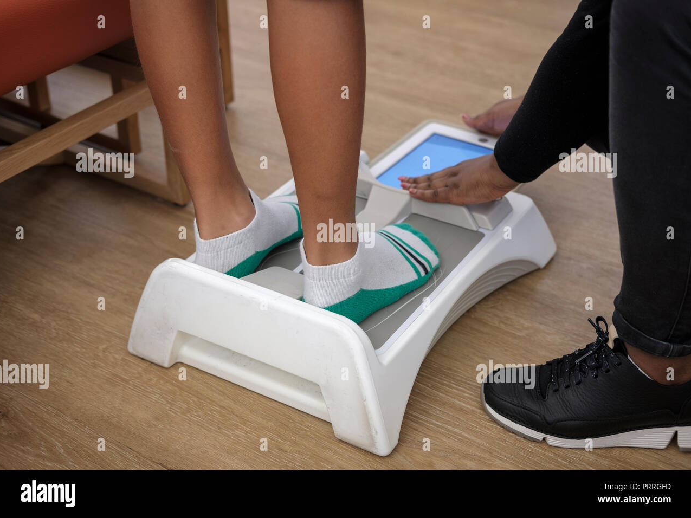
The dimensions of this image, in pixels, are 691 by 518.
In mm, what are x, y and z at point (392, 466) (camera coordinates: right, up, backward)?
(57, -254, -878)

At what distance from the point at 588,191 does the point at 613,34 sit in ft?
2.54

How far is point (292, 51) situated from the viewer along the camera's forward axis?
28.2 inches

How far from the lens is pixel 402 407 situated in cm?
91

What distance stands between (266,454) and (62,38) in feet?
2.12

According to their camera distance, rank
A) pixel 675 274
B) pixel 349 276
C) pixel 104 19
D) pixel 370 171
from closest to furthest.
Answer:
pixel 675 274, pixel 349 276, pixel 104 19, pixel 370 171

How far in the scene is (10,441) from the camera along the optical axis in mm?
893

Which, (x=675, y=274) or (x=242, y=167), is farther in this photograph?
(x=242, y=167)

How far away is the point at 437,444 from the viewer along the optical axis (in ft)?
2.99

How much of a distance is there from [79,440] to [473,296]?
0.60 m

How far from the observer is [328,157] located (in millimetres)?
767

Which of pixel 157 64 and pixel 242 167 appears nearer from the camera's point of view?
pixel 157 64

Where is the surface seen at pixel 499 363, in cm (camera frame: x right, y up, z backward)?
(22, -15, -104)

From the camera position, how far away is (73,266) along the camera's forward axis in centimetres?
121

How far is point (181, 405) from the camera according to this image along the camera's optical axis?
960 mm

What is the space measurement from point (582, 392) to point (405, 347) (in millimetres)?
226

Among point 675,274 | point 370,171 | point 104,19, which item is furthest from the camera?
point 370,171

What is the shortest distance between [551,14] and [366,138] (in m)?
0.98

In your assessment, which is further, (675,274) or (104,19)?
(104,19)

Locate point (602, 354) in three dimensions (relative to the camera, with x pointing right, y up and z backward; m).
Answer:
(0.32, -0.12, -0.89)

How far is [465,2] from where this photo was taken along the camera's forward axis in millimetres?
2312

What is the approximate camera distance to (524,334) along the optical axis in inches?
43.2

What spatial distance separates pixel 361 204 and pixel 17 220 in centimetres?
63
